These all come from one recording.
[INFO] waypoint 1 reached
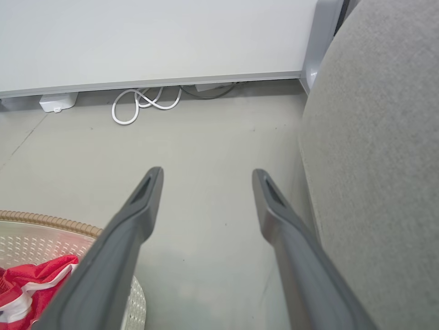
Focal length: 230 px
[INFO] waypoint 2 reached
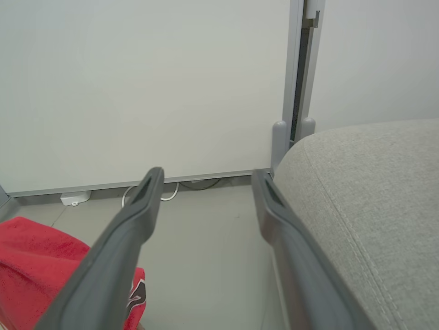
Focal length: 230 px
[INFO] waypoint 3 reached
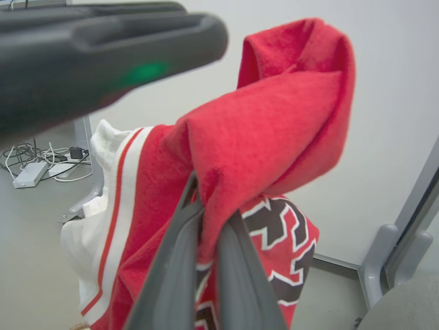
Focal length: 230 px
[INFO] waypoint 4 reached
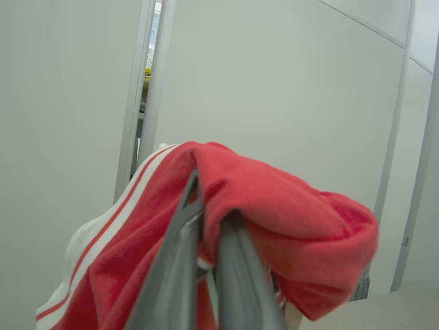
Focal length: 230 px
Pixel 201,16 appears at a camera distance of 562 mm.
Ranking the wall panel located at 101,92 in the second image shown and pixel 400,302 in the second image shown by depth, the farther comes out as the wall panel located at 101,92 in the second image shown.
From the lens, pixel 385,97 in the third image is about 473 mm away.
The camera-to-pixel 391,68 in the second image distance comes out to 575 mm.
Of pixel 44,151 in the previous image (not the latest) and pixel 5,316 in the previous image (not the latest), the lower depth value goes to pixel 5,316 in the previous image (not the latest).
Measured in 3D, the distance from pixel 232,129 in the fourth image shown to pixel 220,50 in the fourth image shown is 219 mm.
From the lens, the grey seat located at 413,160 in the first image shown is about 129 mm away.
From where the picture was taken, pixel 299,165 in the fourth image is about 810 mm away.
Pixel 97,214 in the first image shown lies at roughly 423 mm from the camera.
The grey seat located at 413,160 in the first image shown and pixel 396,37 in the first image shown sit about 95 mm from each other.
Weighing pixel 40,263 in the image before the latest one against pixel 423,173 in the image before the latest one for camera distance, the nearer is pixel 423,173 in the image before the latest one.
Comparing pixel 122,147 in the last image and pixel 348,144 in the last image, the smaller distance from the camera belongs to pixel 122,147 in the last image.
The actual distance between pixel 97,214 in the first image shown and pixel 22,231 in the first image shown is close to 164 mm.
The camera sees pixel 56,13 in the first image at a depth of 448 mm.
